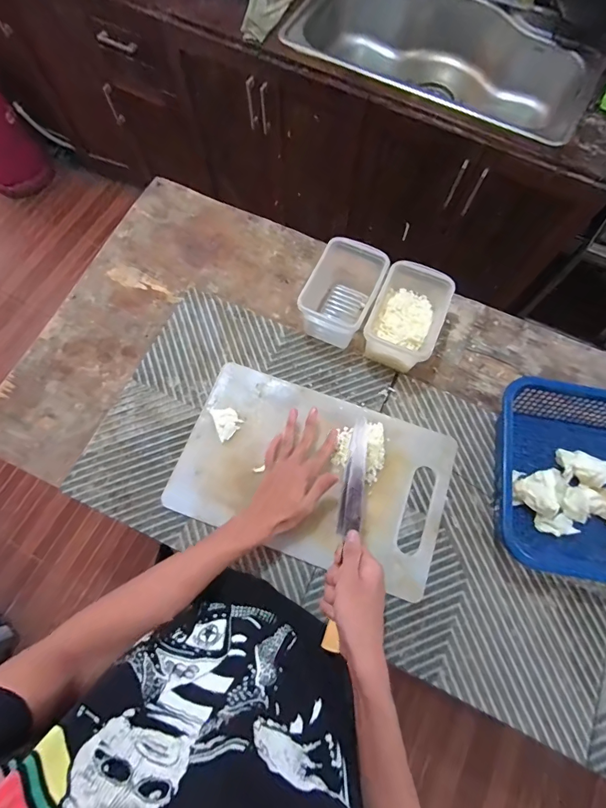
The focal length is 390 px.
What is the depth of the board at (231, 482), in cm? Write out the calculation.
Edges: (193, 428), (440, 524)
Real span ≈ 40.4 cm
Span in pixels = √((440 − 193)² + (524 − 428)²) = 265 px
Distance from the camera = focal length × real span / span in pixels = 390 × 40.4 / 265 = 59.5 cm
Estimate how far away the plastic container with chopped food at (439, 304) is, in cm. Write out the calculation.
Edges: (429, 267), (386, 365)
Real span ≈ 17.6 cm
Span in pixels = √((429 − 386)² + (365 − 267)²) = 107 px
Distance from the camera = focal length × real span / span in pixels = 390 × 17.6 / 107 = 64.1 cm
